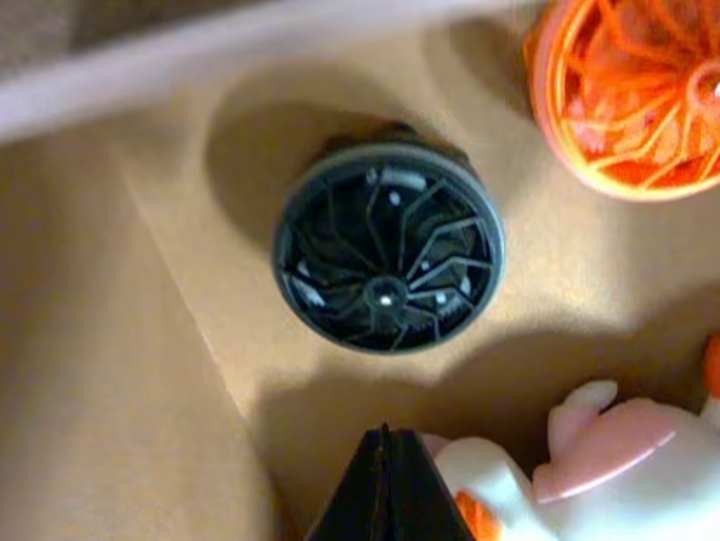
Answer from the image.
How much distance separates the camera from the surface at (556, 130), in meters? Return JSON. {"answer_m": 0.109}
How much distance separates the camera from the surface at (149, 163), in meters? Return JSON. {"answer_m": 0.144}
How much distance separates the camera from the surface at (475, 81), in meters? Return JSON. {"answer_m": 0.127}
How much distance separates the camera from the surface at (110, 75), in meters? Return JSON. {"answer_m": 0.134}
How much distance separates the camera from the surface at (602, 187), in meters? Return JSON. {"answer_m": 0.113}
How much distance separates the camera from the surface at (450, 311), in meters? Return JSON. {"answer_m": 0.128}
